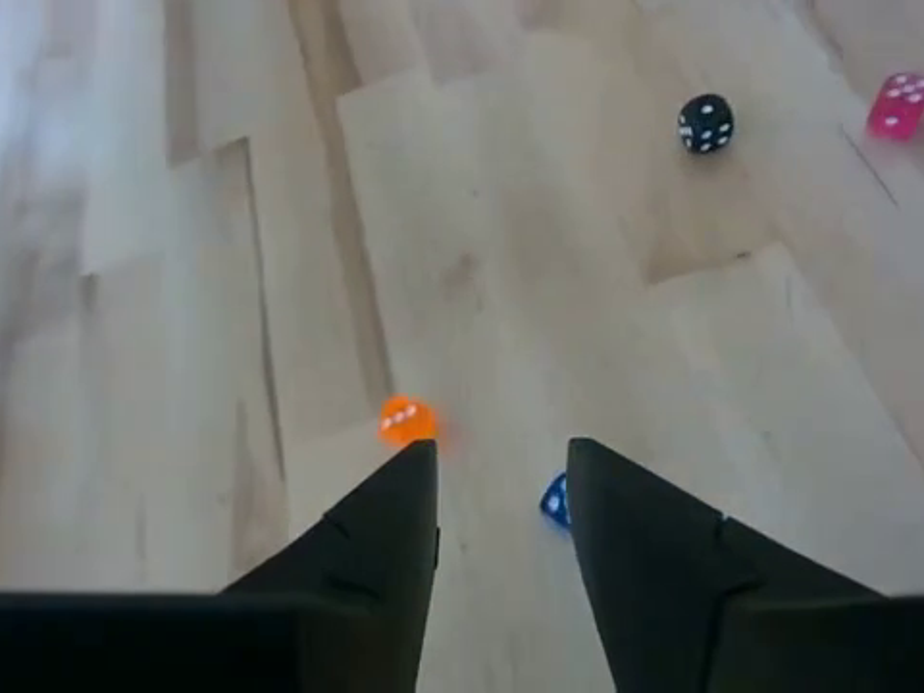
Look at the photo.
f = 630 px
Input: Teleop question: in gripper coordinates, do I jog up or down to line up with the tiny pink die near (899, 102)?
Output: up
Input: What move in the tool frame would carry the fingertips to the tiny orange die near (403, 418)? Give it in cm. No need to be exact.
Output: left 2 / down 3 / forward 7
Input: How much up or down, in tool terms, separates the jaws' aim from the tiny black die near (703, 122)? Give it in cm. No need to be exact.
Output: up 6
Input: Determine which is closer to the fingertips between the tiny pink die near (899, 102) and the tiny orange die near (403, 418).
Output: tiny orange die
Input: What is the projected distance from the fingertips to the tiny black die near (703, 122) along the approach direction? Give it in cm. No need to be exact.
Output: 12
